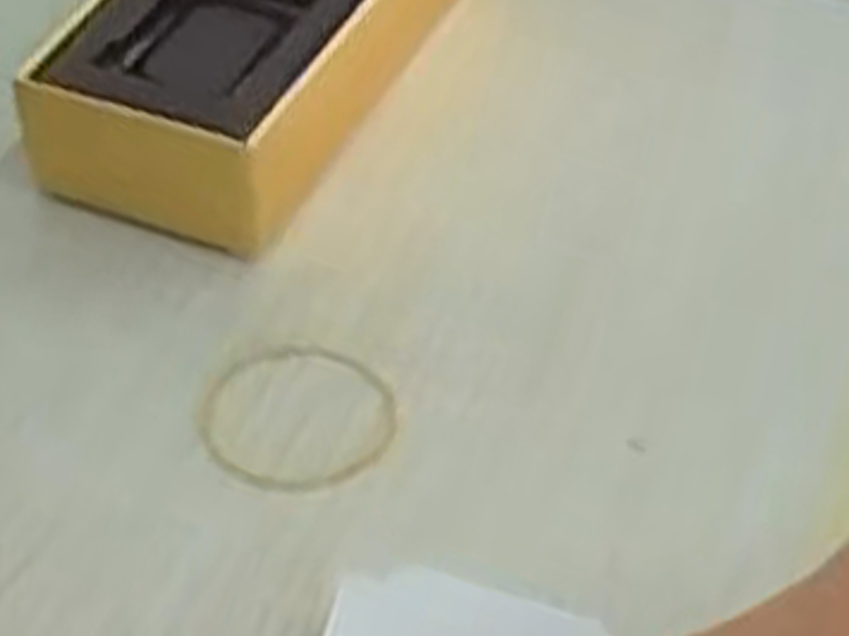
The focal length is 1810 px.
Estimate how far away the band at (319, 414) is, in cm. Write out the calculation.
Edge pixels: (196, 419), (400, 419)
Actual size ≈ 3.7 cm
Size in pixels = 400 - 196 = 204 px
Distance = focal length · actual size / size in pixels = 1810 · 3.7 / 204 = 32.8 cm
